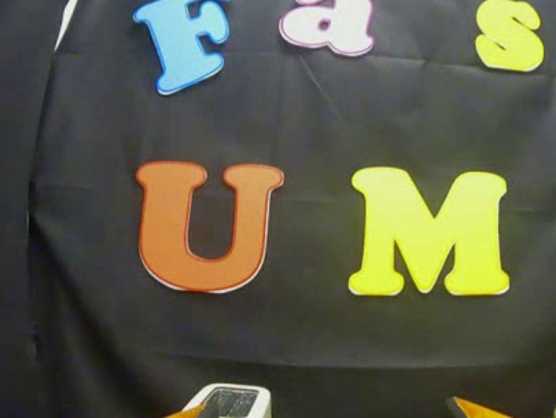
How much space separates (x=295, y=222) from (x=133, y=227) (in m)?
0.36

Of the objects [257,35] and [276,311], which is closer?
[276,311]

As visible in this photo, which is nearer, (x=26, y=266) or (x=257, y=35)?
(x=26, y=266)

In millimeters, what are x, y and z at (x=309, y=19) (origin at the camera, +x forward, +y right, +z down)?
(993, 63, -530)

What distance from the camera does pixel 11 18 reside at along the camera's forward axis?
2.708 ft

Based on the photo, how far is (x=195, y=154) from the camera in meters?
0.97

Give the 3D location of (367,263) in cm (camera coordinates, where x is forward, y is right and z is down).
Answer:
(88.4, 18.3, 12.7)

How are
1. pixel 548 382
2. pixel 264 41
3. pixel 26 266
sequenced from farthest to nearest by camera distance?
pixel 264 41 → pixel 26 266 → pixel 548 382

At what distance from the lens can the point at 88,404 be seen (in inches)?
33.60

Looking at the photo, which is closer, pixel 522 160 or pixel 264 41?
pixel 522 160

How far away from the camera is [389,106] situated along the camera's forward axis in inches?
36.81

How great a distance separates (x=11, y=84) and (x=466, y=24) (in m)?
1.11

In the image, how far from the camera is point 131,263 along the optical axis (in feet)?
3.01

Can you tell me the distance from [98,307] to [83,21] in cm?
86.1

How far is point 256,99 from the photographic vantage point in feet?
3.19

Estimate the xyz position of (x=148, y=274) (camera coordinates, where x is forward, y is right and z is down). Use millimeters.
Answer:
(913, -282, 157)

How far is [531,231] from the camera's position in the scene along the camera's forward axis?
33.31 inches

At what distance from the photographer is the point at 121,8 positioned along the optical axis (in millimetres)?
1064

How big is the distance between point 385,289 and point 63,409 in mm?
819

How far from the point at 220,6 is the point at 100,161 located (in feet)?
1.77

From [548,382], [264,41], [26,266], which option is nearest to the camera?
[548,382]

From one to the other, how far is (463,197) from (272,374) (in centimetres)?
59.0

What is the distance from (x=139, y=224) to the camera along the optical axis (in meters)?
0.94
